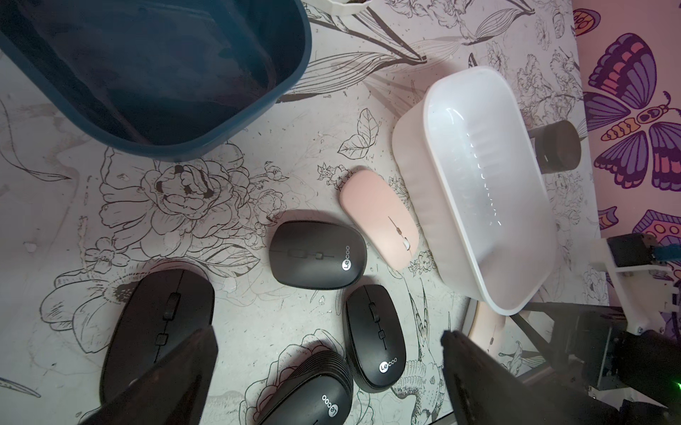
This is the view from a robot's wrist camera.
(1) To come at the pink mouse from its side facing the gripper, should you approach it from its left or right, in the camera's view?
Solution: left
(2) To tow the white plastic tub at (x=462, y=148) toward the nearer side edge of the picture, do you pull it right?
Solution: yes
